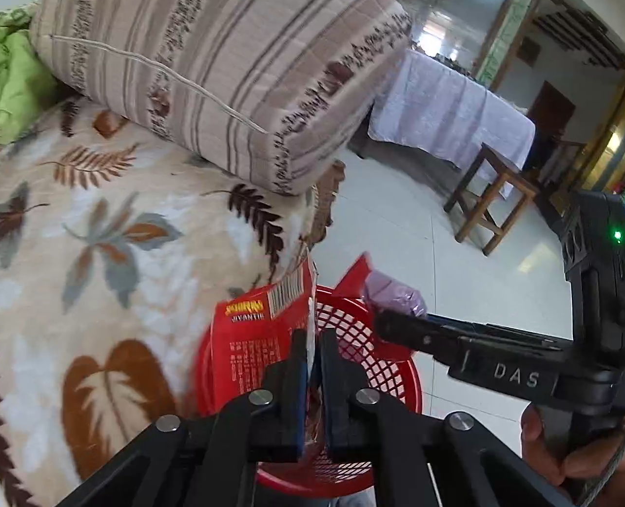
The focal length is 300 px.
> How much distance separates the camera from the point at 379,327? Report lengths in m. Round it. Answer in JSON.
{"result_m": 0.17}
> Report the depth value at the point at 519,314. Report lengths in m. Round it. Answer in JSON.
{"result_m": 1.19}
> Report the depth value at the point at 80,256. Report lengths in m. Round it. Answer in JSON.
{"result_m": 0.24}
> Tell me if the point at 178,144 is beyond 0.86 metres from the camera. Answer in JSON.
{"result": false}
> Can you estimate how far the point at 379,327 is from the point at 80,256? Report lengths in m. Round it. Answer in JSON.
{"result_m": 0.29}
> When you look at this photo, can you tell me which of the two, the point at 472,113 or the point at 107,348, is positioned farther away from the camera that took it? Answer in JSON.
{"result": "point at 472,113"}
> Can you estimate how far the point at 178,144 is from the point at 472,113? Report lengths in m. Round it. Answer in JSON.
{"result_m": 1.62}
